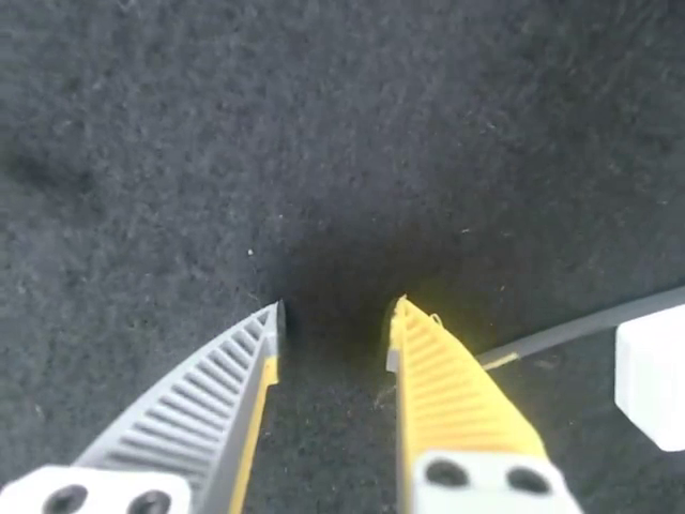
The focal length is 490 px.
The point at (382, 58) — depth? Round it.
about 9 cm

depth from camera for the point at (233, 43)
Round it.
about 9 cm

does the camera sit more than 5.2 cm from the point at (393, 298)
yes

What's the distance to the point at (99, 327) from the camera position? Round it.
about 11 cm

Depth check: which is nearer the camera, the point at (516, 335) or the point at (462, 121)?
the point at (462, 121)

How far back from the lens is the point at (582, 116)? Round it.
about 10 cm

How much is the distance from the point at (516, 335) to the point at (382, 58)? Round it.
about 7 cm

